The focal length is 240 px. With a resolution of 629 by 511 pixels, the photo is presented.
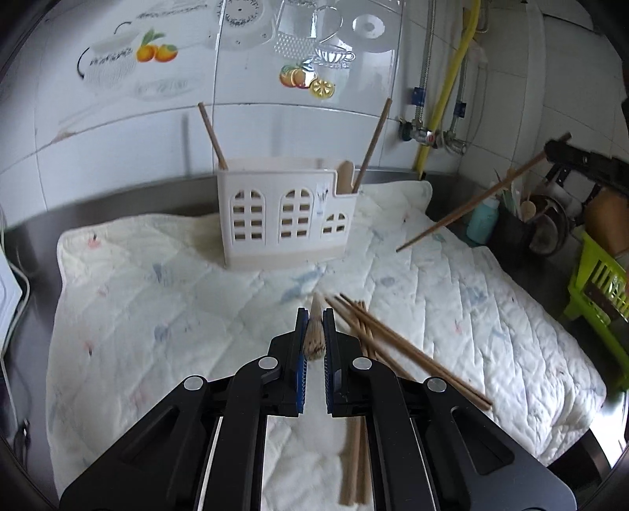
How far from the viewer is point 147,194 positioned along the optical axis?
0.946ft

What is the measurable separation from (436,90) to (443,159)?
0.631 feet

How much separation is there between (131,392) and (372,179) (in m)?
0.510

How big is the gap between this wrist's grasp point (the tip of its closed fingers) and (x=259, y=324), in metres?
0.148

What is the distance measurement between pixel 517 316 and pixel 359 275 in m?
0.290

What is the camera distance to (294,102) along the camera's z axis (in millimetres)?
334

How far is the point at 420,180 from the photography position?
526 mm

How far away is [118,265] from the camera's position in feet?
0.927

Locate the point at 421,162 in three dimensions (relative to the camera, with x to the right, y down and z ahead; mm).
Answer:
(249, -218, 508)

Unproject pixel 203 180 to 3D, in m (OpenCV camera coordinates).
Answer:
(-0.170, -0.111, 0.325)

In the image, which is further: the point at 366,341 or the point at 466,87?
the point at 466,87

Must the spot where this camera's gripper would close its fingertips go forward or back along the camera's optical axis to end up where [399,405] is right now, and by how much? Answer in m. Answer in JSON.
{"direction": "back", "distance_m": 0.072}

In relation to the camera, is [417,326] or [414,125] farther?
[414,125]

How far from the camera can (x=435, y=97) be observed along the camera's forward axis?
43.0 centimetres

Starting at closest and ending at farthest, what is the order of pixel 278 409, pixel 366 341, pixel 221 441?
pixel 221 441
pixel 278 409
pixel 366 341

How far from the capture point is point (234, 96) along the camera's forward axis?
289 millimetres

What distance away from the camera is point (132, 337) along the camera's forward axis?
0.669 feet

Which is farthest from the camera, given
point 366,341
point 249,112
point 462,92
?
point 462,92

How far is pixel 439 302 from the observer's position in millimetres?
318

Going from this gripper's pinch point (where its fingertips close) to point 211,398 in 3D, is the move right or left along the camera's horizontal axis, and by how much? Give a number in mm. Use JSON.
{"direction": "left", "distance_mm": 35}

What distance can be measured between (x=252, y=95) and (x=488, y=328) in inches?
19.28

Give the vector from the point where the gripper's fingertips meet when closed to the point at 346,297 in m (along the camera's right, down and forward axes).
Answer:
(0.037, 0.019, 0.165)

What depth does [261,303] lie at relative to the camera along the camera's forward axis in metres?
0.284

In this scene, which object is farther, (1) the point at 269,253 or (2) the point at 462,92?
(2) the point at 462,92

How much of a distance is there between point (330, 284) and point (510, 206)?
1.588 ft

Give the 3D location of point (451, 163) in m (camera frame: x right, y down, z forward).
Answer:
(0.379, -0.255, 0.574)

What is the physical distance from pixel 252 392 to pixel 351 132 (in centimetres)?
44.7
